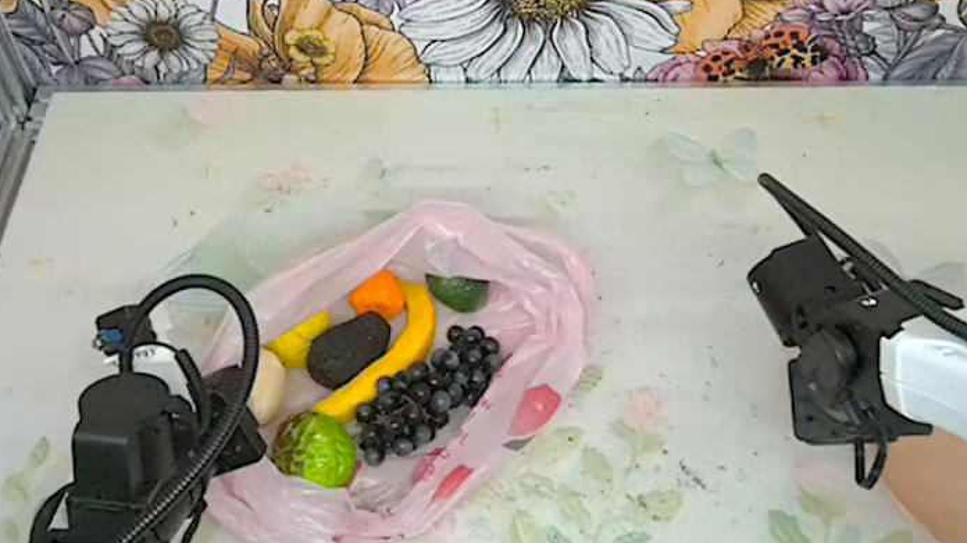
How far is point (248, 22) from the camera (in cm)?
121.3
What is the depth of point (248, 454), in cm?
78.2
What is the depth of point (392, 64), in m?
1.261
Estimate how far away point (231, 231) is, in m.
1.118
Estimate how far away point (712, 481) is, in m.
0.933
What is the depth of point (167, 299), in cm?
73.1
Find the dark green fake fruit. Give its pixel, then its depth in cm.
(466, 295), 101.1 cm
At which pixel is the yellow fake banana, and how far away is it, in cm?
(423, 313), 101.2 cm
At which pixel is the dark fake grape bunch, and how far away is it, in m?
(405, 411), 0.930 m
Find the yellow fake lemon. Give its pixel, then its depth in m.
(292, 347), 0.964 m
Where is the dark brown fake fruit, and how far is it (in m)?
(343, 349), 0.965 m
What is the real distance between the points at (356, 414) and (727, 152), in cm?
51.9
